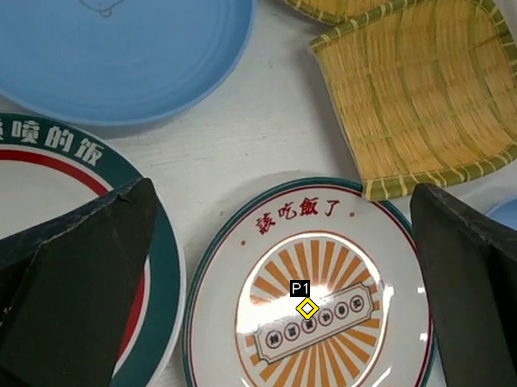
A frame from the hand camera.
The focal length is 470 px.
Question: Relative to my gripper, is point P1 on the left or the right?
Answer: right

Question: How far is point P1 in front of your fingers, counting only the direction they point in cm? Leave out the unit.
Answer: 3.8

